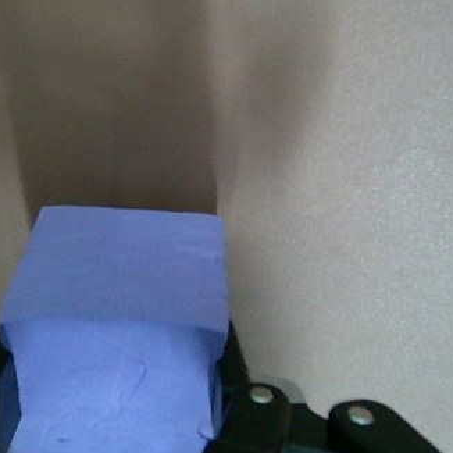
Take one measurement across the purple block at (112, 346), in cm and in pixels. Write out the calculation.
Physical span ≈ 5.4 cm
Edges: (6, 343), (221, 351)
Span in the image = √((221 - 6)² + (351 - 343)²) = 215 px
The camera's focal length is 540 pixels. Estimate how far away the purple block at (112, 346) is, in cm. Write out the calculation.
Depth = focal length × physical span / span in the image = 540 × 5.4 / 215 = 13.6 cm
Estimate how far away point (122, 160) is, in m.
0.187
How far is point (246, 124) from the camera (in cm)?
17.2
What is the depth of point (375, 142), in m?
0.164
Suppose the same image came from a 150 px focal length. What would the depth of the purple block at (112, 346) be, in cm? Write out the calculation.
Depth = focal length × physical span / span in the image = 150 × 5.4 / 215 = 3.8 cm
